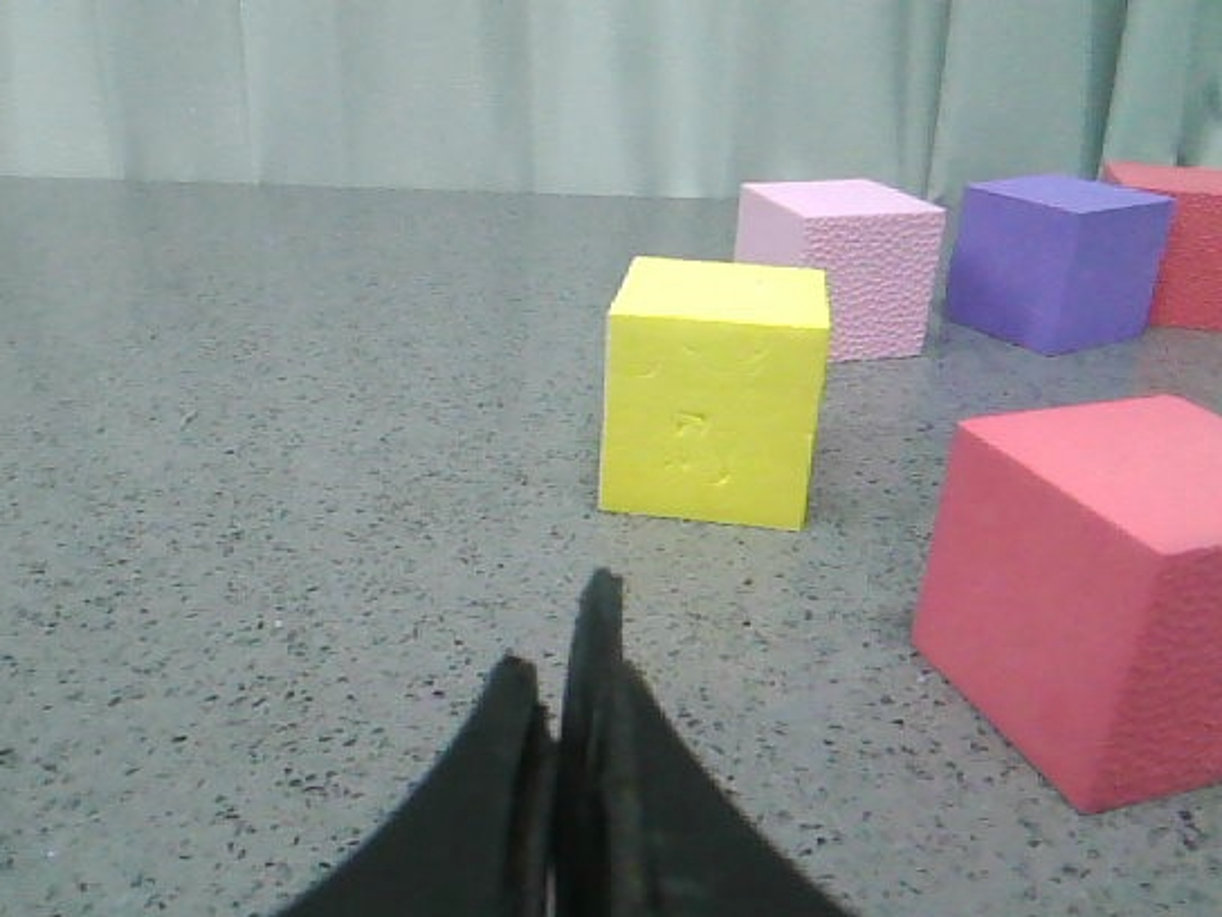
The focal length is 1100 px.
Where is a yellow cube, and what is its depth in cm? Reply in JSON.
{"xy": [717, 347], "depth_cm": 29.8}
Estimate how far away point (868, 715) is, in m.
0.243
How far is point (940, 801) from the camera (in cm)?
22.0
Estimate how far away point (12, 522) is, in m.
0.313
